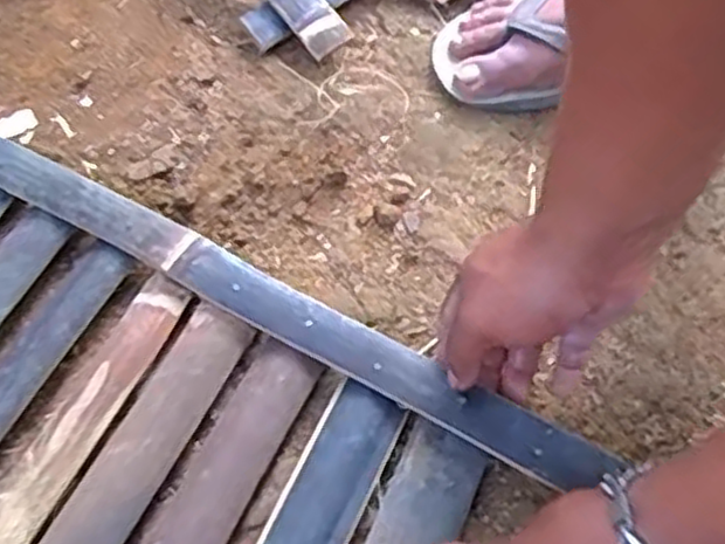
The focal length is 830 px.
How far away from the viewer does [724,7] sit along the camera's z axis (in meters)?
0.310

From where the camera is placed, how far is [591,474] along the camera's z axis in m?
0.473

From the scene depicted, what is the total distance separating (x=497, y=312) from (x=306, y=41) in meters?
0.297

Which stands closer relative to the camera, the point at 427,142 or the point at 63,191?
the point at 63,191

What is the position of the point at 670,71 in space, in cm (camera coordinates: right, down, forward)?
(12.0, -7.9, 32.9)

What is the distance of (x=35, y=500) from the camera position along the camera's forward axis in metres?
0.458

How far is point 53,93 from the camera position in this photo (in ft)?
1.978

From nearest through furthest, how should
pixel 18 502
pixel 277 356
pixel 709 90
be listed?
pixel 709 90 < pixel 18 502 < pixel 277 356

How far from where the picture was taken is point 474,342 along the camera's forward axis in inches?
17.33

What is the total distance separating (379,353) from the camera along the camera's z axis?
50.2cm

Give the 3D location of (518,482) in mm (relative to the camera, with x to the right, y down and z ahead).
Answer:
(91, 123, 510)

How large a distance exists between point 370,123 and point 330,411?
0.223 m

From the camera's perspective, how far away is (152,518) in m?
0.470

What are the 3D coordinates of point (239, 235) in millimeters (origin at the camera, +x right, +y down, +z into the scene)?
(-85, -25, 564)

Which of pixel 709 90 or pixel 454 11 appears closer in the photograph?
pixel 709 90

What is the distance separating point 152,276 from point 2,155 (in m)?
0.137

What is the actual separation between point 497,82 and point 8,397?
1.303 ft

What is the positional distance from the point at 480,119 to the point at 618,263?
244 mm

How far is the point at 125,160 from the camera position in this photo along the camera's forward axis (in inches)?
22.71

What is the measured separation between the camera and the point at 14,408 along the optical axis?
481mm

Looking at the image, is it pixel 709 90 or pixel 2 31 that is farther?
pixel 2 31

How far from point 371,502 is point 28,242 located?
269 mm

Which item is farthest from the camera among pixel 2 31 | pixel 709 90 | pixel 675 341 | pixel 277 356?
pixel 2 31
